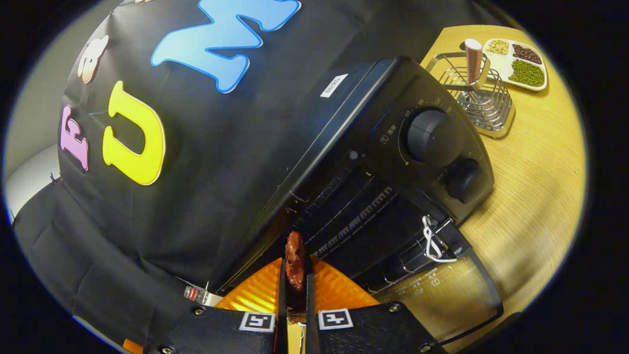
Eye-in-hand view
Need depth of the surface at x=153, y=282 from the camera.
23 inches

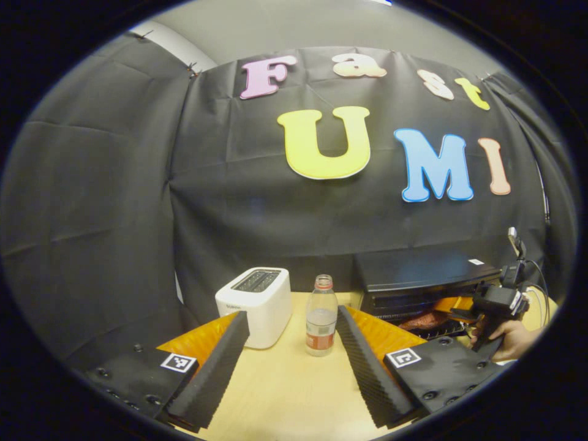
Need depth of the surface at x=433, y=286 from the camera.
11 inches

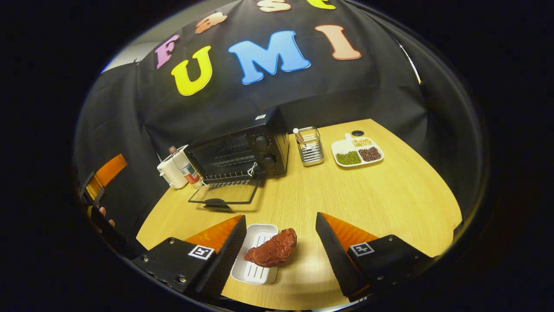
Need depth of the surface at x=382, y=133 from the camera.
17 inches

